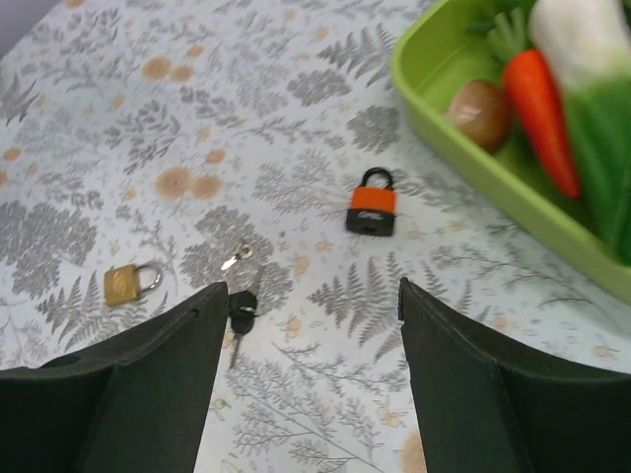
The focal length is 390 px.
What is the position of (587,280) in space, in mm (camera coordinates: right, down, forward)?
(233, 34, 330)

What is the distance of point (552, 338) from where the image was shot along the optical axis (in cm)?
31.7

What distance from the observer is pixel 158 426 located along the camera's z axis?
86 millimetres

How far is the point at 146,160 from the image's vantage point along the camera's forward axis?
448 millimetres

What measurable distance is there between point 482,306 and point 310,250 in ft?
0.536

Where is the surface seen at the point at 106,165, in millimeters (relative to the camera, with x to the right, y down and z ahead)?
(-247, -90, 454)

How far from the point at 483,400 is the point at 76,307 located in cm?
42.2

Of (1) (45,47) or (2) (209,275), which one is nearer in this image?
(2) (209,275)

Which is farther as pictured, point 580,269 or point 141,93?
point 141,93

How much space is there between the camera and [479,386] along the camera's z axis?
0.076 metres

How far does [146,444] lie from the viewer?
8.0 centimetres

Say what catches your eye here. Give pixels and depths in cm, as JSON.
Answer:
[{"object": "orange padlock", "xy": [372, 209], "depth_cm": 35.7}]

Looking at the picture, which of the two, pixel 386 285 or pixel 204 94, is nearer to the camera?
pixel 386 285

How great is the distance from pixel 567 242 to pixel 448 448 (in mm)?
262

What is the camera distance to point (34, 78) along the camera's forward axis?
530mm

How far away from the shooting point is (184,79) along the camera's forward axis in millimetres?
487

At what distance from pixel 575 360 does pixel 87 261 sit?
0.469m

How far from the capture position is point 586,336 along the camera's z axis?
31.4cm
